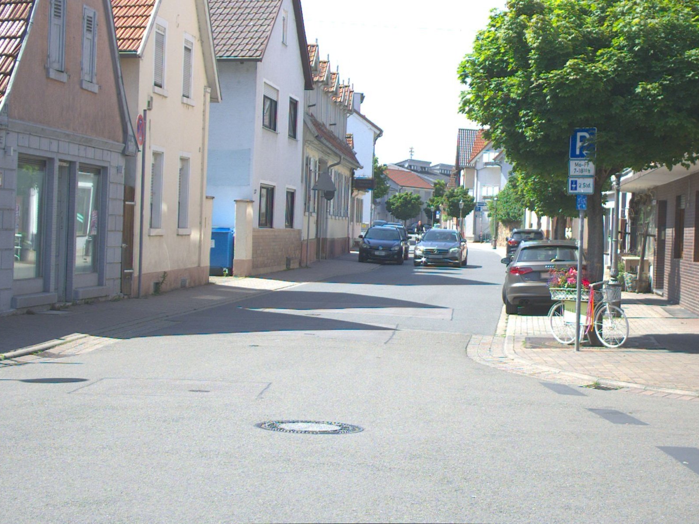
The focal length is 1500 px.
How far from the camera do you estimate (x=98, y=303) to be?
25.3 m

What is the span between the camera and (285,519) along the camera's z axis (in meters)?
7.51

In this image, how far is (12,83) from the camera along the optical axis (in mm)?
21165

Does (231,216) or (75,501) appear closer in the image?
(75,501)

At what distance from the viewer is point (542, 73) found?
2041cm

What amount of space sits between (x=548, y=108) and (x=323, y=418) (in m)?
9.87

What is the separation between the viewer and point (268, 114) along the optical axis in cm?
4054

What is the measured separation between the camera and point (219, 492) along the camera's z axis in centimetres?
818

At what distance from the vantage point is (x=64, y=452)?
930cm

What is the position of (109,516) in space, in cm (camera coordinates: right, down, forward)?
(-120, 126, 746)

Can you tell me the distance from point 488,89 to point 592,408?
8.10 meters

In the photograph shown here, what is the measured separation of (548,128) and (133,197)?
32.1ft

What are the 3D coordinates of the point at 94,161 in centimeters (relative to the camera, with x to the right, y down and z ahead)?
(-426, -167, 2502)

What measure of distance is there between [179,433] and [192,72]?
21.8 m

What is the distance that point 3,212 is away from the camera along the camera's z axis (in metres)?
20.8

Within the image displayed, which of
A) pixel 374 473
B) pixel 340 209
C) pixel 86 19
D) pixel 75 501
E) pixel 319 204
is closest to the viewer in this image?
pixel 75 501

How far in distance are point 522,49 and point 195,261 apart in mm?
13371

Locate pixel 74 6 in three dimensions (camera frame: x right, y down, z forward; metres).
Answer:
(-4.26, -3.93, 23.22)

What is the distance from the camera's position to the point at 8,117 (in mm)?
20629

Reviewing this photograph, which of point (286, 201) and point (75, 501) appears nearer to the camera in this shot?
point (75, 501)

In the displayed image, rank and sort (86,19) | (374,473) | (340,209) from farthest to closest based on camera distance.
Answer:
(340,209)
(86,19)
(374,473)

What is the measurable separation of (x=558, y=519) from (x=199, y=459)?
2.45m

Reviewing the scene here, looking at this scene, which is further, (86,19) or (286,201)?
(286,201)
